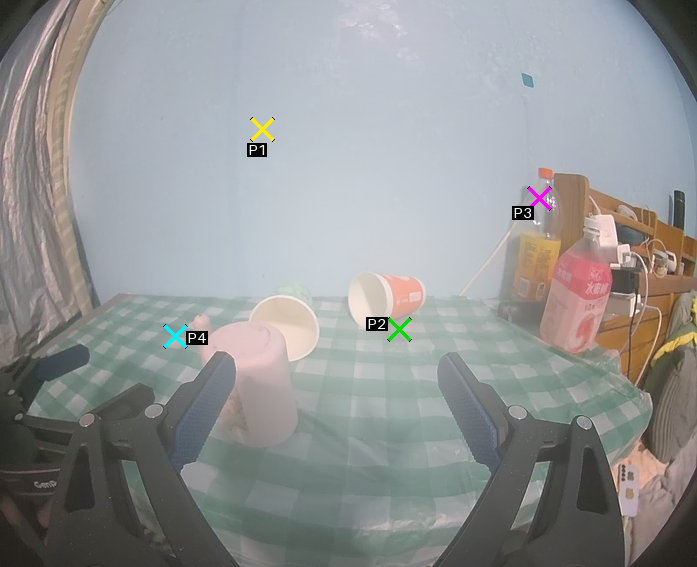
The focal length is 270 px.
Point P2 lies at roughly 38.8 cm from the camera.
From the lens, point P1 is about 39.7 cm away.
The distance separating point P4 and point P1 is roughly 36.8 cm.
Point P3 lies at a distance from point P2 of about 35.6 cm.
